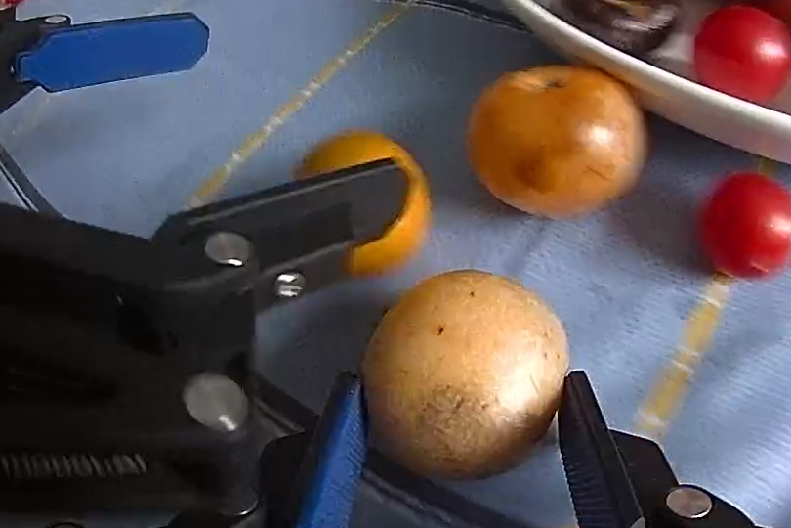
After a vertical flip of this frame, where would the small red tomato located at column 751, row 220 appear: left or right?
right
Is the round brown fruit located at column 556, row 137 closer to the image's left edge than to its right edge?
no
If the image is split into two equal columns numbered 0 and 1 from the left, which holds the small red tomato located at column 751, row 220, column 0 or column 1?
column 1
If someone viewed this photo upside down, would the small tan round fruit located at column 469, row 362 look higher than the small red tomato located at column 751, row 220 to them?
yes
